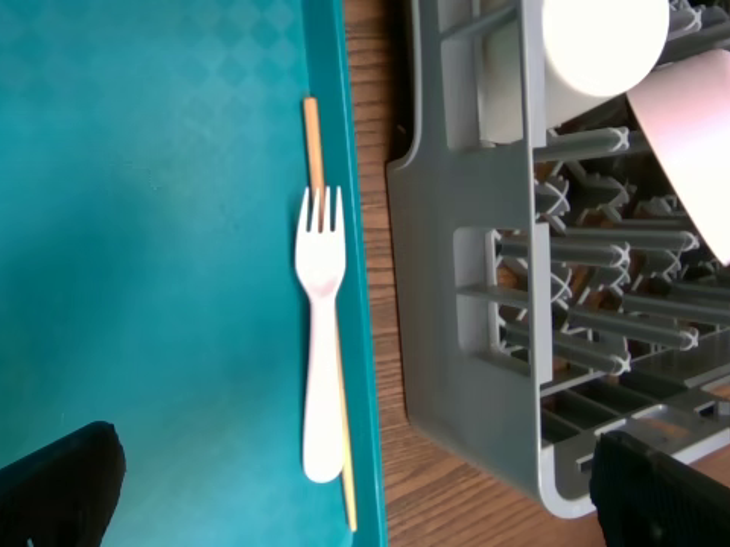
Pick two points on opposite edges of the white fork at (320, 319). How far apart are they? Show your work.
True size ≈ 15.4 cm
Edges: (320, 196), (320, 482)
Size in pixels = 482 - 196 = 286 px
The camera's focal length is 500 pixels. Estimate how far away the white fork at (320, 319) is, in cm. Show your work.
Distance = focal length · true size / size in pixels = 500 · 15.4 / 286 = 26.9 cm
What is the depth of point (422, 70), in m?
0.23
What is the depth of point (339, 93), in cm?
24.0
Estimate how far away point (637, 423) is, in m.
0.28
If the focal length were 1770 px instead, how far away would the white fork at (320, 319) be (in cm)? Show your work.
Distance = focal length · true size / size in pixels = 1770 · 15.4 / 286 = 95.3 cm
